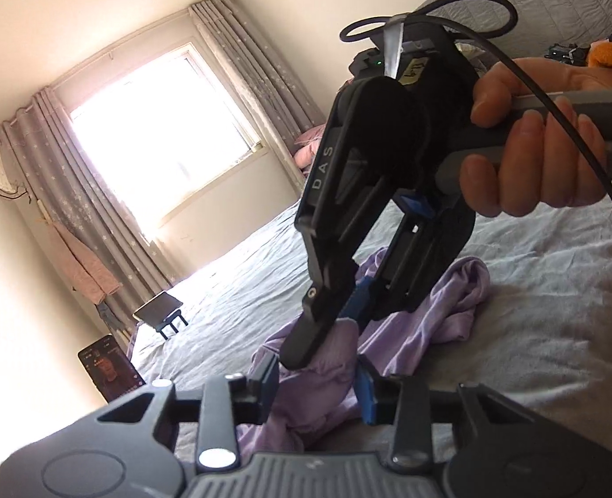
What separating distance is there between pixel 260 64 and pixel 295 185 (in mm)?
1226

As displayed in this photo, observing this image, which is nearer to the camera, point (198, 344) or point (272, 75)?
point (198, 344)

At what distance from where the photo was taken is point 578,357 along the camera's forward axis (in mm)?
145

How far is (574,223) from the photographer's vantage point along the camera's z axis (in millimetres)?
245

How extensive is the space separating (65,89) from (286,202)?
7.718ft

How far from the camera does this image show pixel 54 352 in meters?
1.39

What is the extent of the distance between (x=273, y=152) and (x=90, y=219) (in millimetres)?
1661

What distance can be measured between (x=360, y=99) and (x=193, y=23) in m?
3.43

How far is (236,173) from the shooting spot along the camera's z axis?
9.152ft

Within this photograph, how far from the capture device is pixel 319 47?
2473 mm

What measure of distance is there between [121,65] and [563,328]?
3.33 metres

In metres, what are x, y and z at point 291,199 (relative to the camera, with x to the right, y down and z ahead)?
(-0.127, -0.443, 2.952)

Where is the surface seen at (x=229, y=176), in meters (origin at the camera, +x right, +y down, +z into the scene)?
(-0.657, -0.631, 2.765)

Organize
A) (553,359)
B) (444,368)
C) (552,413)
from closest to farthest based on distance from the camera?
(552,413) → (553,359) → (444,368)

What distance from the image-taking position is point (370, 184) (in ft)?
0.49

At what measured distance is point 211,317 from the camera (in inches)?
25.83

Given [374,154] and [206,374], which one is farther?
[206,374]

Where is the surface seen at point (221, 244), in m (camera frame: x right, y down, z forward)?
(-0.705, -0.046, 2.726)

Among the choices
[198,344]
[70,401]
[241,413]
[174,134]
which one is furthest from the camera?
[174,134]

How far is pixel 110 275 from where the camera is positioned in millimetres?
2109

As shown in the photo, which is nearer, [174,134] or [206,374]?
[206,374]

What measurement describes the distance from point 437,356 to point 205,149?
2.96 m

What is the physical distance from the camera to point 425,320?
9.52 inches
